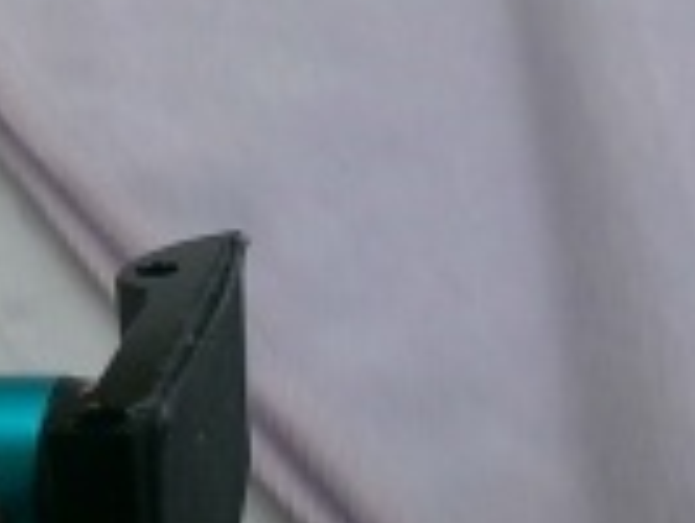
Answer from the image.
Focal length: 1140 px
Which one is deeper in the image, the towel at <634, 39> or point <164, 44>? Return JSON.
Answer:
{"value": "towel at <634, 39>"}
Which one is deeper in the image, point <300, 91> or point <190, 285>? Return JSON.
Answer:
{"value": "point <300, 91>"}
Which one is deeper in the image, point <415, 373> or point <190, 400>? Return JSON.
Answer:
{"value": "point <415, 373>"}
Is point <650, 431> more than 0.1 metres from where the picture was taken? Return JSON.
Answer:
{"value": true}
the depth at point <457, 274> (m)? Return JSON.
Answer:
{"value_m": 0.190}
